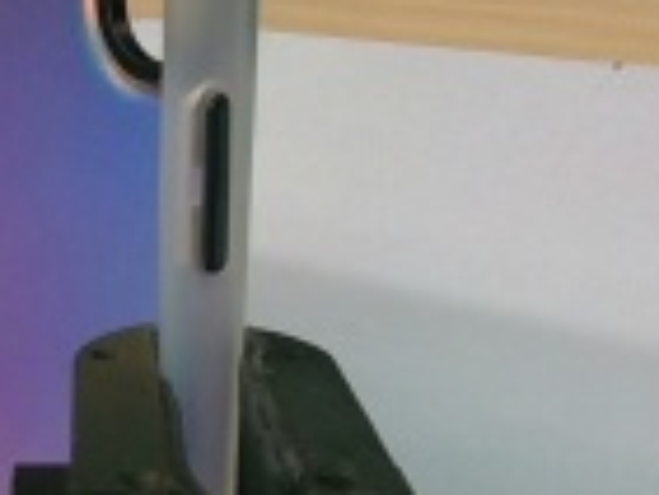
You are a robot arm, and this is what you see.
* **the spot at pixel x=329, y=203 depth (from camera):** 33 cm.
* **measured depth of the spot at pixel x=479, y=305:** 29 cm.
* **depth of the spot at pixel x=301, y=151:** 35 cm.
